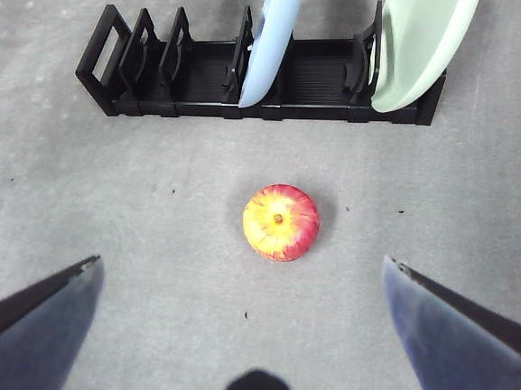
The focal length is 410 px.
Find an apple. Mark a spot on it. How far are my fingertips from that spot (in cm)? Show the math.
Where the fingertips would meet: pixel (252, 266), depth ≈ 13.4 cm
Apple: pixel (280, 220), depth ≈ 36.7 cm
Forward = object depth - fingertip depth = 36.7 - 13.4 = 23.3 cm
Right of the fingertips ≈ 2.5 cm
Down from the fingertips ≈ 0.3 cm
Straight-line distance = √(forward² + right² + down²) = √(23.3² + 2.5² + 0.3²) = 23.4 cm
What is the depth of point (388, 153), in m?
0.446
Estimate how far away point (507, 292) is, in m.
0.363
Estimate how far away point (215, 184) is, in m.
0.464
